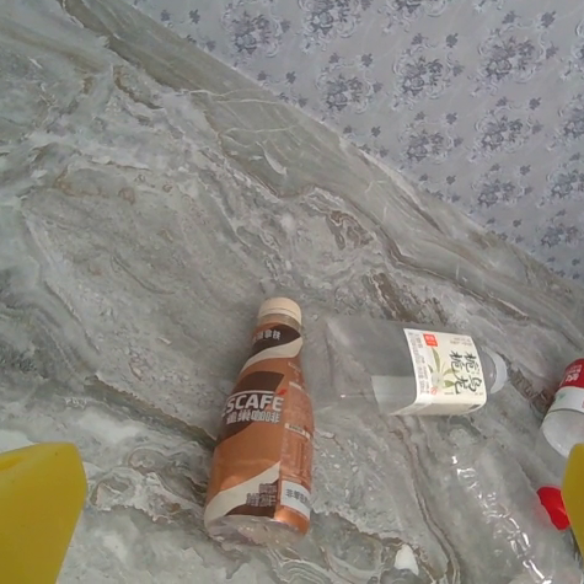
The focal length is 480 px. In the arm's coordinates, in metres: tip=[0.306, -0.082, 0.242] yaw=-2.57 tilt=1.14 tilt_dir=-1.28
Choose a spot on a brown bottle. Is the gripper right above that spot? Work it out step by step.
Brown bottle: at (264, 430)
Spot straight below the gripper: (102, 567)
Offset right in the image ~ 0.062 m
Offset up in the image ~ 0.068 m
Image right, in the arm's axes = (cos(yaw), sin(yaw)) = (cos(-2.57), sin(-2.57)) = (-0.841, -0.541)
Image up, in the arm's axes = (-sin(yaw), cos(yaw)) = (0.541, -0.841)
Move = offset right * image right + offset up * image up = 0.062 * (-0.841, -0.541) + 0.068 * (0.541, -0.841) = (-0.015, -0.091) m
Goal = tip + move = (0.306, -0.082) + (-0.015, -0.091) = (0.291, -0.173) m
Distance to move = sqrt((-0.015)**2 + (-0.091)**2) = 0.092 m
Lined up (within 0.02 m)? 0.092 >= 0.02, so no
